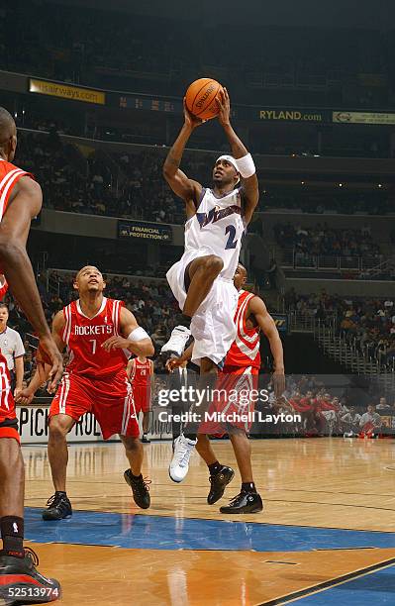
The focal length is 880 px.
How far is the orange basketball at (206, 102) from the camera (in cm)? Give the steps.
Edge pixels: (203, 78), (203, 122)
Real size ≈ 31.1 cm
Size in the image = 122 − 78 = 44 px
Distance from the camera = focal length × real size / size in the image = 880 × 31.1 / 44 = 622.0 cm
